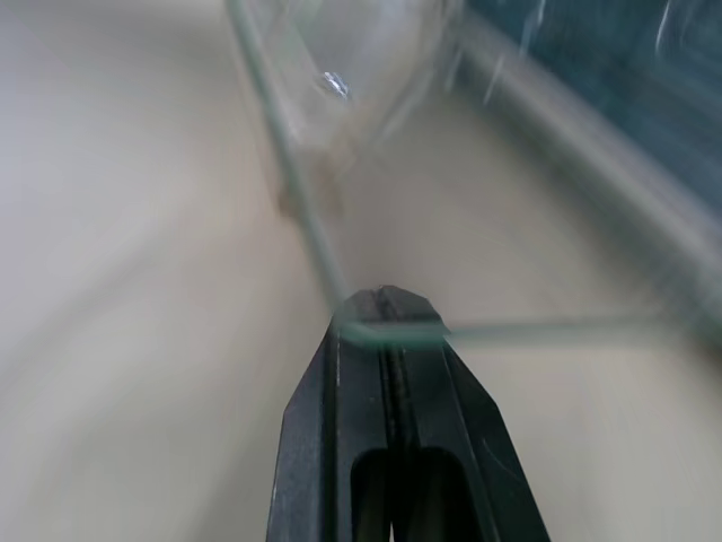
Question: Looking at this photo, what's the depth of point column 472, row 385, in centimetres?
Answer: 6.7 cm.

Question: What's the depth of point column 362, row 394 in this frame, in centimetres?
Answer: 6.4 cm.

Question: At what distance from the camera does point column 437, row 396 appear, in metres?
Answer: 0.064 m.

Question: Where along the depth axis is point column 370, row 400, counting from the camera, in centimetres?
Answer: 6.3 cm.

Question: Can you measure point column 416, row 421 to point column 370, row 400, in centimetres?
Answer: 0.7 cm.

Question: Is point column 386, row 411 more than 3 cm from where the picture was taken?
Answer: Yes.

